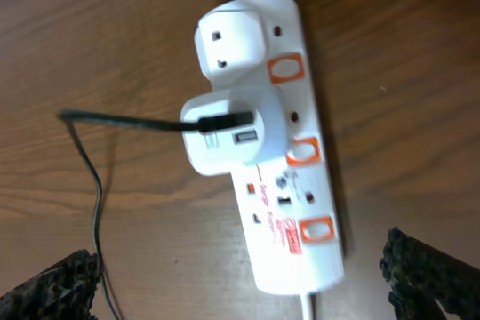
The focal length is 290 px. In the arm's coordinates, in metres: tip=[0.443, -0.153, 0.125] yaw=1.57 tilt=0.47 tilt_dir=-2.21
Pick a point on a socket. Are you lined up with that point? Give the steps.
Socket: pixel (292, 224)
Going straight down, the gripper lands at: (289, 188)
Gap right in the picture ≈ 0.004 m
Gap up in the picture ≈ -0.025 m
Picture right, in the arm's axes = (cos(yaw), sin(yaw)) = (cos(1.57), sin(1.57)) = (0.001, 1.000)
Picture up, in the arm's axes = (-sin(yaw), cos(yaw)) = (-1.000, 0.001)
Move = gap right × picture right + gap up × picture up = 0.004 × (0.001, 1.000) + (-0.025) × (-1.000, 0.001) = (0.025, 0.004) m
Goal = tip + move = (0.443, -0.153) + (0.025, 0.004) = (0.468, -0.149) m
Distance to move = √(0.025² + 0.004²) = 0.025 m
Lined up (within 0.02 m)? 0.025 ≥ 0.02, so no
